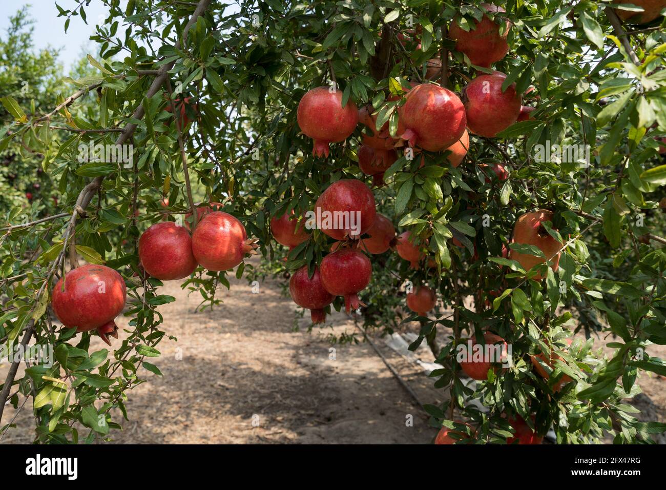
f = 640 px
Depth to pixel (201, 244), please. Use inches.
35.1
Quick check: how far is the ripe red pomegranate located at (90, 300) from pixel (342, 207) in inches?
14.3
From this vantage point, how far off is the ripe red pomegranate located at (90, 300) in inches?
31.1
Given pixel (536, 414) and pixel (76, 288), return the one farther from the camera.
pixel (536, 414)
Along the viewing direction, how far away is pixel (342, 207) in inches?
36.4
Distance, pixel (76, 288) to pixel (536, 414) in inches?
31.6
